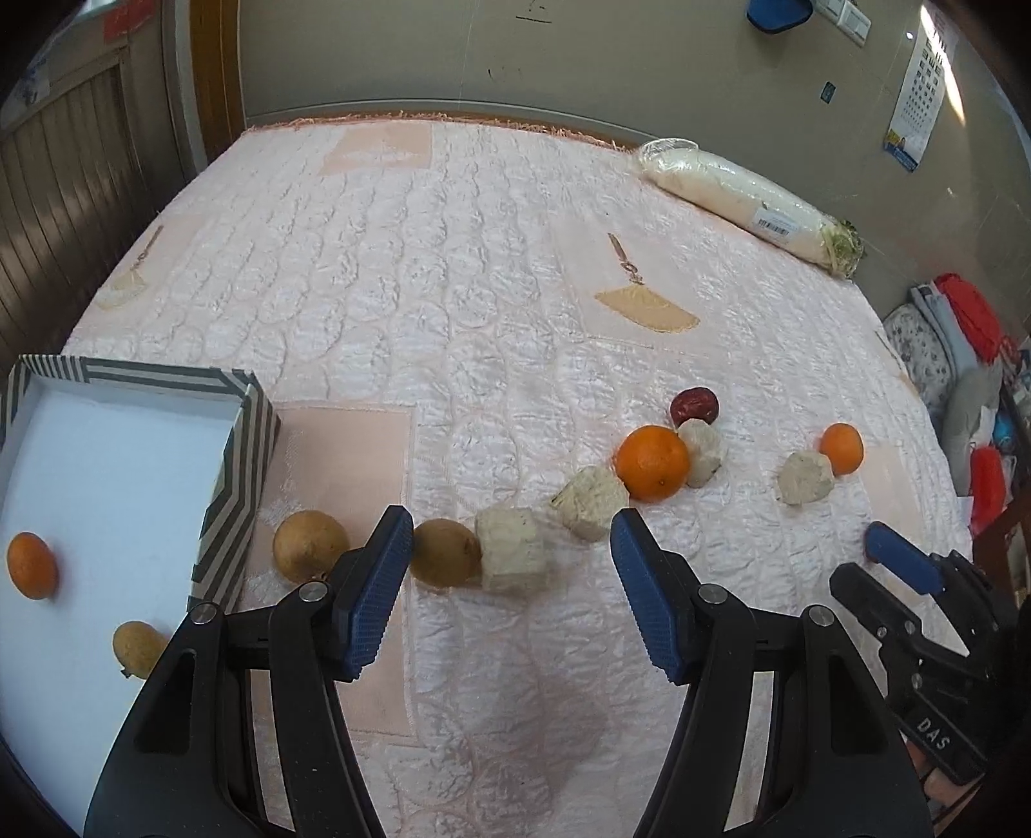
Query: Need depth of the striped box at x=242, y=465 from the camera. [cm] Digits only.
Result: 11.8
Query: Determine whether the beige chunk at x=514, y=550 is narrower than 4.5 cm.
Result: Yes
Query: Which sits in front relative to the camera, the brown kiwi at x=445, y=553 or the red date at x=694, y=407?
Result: brown kiwi
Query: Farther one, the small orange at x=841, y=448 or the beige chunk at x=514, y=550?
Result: small orange
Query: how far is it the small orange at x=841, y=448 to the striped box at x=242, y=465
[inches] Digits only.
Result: 12.3
